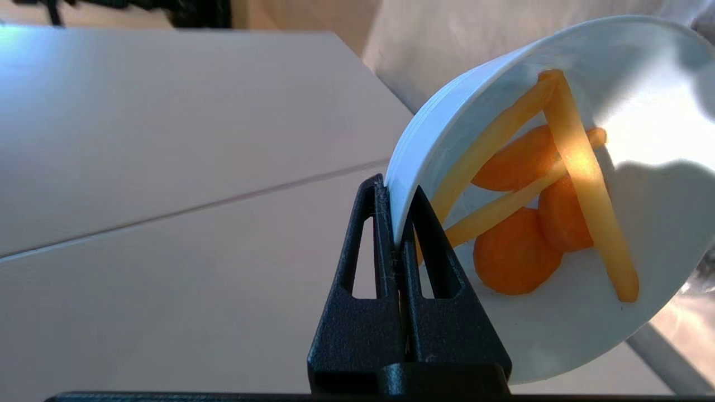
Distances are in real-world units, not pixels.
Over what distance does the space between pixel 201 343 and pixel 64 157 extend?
0.233 m

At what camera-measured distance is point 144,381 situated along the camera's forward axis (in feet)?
0.858

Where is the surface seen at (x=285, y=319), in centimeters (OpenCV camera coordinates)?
(-6.7, 10.1, 33.1)

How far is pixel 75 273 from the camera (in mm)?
290

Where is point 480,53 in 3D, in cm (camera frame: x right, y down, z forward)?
(20.3, -26.1, 60.9)

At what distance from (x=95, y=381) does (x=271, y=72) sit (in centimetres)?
46.4

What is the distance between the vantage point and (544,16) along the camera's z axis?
0.524m

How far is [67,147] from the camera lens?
1.179 ft

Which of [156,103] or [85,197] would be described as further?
[156,103]

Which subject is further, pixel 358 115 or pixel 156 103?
pixel 358 115

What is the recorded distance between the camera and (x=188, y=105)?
0.456m

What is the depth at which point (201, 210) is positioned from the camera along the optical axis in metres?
0.370

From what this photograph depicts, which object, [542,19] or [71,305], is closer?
[71,305]

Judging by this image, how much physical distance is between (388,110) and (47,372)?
1.793 feet

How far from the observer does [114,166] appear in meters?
0.364

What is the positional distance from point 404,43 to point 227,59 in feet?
1.171

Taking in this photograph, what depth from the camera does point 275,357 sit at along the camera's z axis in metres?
0.306
